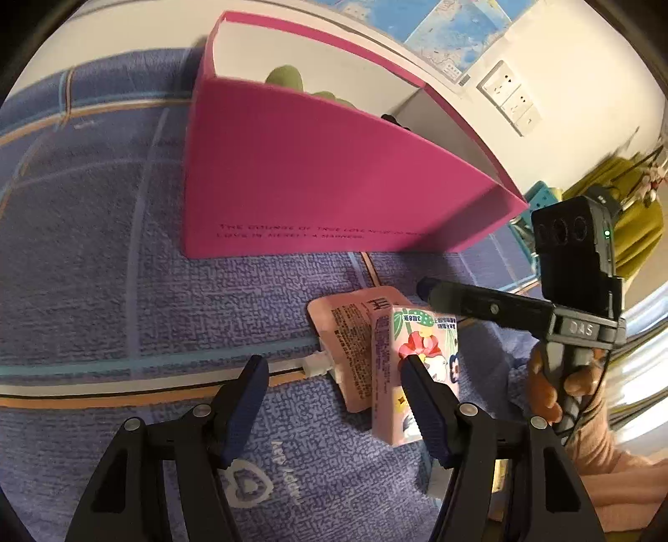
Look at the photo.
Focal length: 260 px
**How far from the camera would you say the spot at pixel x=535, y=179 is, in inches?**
Around 24.5 in.

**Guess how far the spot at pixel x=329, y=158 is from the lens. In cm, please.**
Maybe 9.6 cm.

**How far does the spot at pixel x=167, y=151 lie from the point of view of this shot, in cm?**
I'd estimate 15.2 cm.

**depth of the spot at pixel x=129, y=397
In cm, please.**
Roughly 8.5 cm from the viewpoint.

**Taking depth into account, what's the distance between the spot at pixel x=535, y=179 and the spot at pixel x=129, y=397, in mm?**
About 1052 mm apart.

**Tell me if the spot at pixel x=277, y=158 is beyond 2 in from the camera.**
yes

